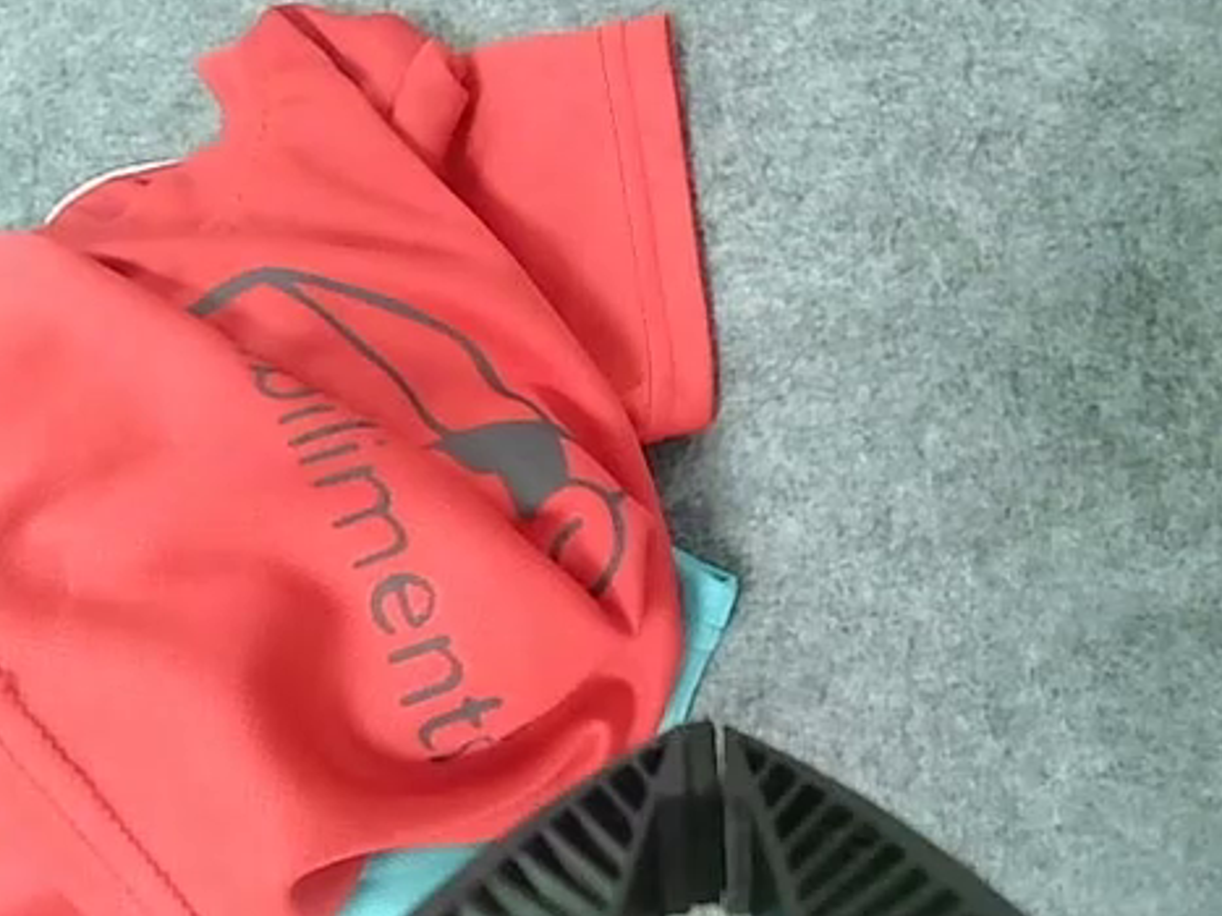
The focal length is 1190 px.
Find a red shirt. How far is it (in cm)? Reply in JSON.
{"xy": [270, 451], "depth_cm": 20.5}
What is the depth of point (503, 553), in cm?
20.8
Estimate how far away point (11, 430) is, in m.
0.20
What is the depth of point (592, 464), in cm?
22.5
